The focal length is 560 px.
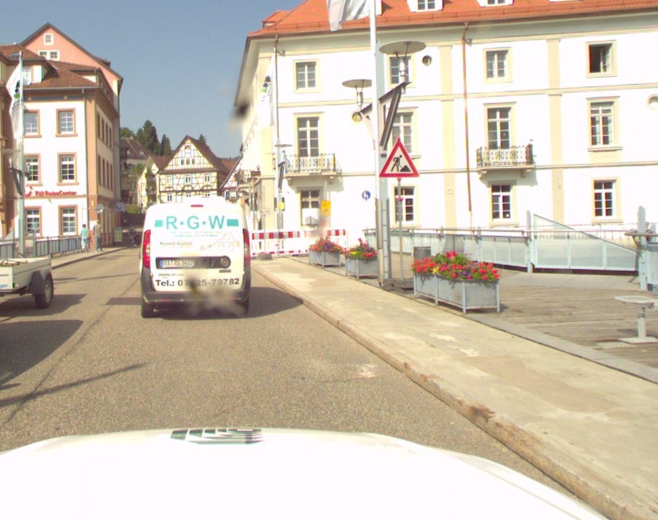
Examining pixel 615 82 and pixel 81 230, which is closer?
pixel 615 82

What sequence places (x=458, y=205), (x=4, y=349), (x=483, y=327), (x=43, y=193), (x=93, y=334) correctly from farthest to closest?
1. (x=43, y=193)
2. (x=458, y=205)
3. (x=483, y=327)
4. (x=93, y=334)
5. (x=4, y=349)

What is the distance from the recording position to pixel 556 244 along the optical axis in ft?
46.2

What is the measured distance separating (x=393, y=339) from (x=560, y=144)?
2445 cm

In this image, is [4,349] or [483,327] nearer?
[4,349]

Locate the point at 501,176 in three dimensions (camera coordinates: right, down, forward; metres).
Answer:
(7.78, -3.98, 28.41)

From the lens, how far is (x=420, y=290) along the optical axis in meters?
10.1

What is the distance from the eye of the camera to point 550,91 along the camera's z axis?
1113 inches

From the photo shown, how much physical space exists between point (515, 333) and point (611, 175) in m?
24.3

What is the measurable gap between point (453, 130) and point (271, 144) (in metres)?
8.63

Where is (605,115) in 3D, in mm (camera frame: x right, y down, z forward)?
(12352, -6730, 28785)

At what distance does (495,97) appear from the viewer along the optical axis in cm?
2810

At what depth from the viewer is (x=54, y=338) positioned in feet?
22.8

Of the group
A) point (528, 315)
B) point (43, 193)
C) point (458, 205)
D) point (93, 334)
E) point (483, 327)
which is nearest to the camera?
point (93, 334)

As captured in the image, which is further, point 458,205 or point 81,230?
point 81,230

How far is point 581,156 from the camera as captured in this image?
28.6 m

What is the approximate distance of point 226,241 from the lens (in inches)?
332

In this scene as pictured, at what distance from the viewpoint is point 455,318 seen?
833cm

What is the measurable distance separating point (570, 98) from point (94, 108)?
2696cm

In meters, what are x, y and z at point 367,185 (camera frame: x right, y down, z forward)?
(1.62, -3.62, 27.94)

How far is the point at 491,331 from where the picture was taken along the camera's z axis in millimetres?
7410

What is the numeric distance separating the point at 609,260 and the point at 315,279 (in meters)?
6.28

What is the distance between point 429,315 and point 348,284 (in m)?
4.03
